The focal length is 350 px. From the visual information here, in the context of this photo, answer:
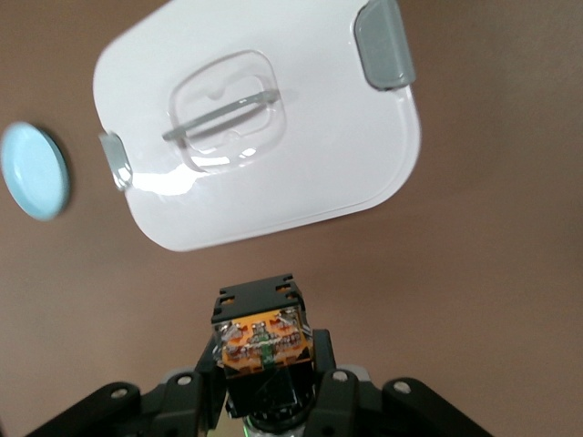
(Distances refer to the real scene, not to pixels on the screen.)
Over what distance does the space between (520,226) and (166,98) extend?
0.403m

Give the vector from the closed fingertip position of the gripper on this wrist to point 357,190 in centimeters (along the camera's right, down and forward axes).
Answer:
(6.5, -8.5, 13.7)

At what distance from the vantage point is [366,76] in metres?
0.274

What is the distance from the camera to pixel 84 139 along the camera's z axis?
63.6cm

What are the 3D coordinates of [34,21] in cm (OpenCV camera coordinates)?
(-46.1, -35.3, 62.2)

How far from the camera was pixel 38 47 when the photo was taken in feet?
2.078

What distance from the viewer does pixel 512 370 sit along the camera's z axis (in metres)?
0.424

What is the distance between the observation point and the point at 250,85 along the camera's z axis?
31.8 centimetres

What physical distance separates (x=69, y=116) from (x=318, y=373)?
0.707m

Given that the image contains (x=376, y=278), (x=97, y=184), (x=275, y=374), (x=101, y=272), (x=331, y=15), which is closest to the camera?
(x=275, y=374)

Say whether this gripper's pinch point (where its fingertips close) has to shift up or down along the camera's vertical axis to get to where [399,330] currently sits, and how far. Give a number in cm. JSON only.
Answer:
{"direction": "down", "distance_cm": 8.8}

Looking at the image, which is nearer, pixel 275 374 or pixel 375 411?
pixel 375 411

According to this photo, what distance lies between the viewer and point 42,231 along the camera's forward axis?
0.751 meters

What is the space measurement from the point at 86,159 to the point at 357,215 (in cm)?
51.0

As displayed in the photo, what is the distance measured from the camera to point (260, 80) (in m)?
0.313

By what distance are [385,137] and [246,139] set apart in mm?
129

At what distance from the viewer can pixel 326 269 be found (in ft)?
1.623

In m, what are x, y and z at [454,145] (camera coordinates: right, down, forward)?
(0.182, -0.085, 0.397)

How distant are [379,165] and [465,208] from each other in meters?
0.179

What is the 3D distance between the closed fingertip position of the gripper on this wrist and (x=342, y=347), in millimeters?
379

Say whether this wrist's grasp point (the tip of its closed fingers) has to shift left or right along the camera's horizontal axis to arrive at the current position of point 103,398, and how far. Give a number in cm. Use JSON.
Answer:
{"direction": "left", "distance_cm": 4.6}

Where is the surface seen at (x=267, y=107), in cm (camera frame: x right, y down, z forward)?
(-2.4, -10.1, 31.6)

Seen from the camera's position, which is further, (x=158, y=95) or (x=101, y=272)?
(x=101, y=272)

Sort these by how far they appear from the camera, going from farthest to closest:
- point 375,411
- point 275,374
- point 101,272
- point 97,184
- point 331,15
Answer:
point 101,272 → point 97,184 → point 331,15 → point 275,374 → point 375,411

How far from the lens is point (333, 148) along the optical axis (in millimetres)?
300

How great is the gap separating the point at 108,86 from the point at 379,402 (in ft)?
1.333
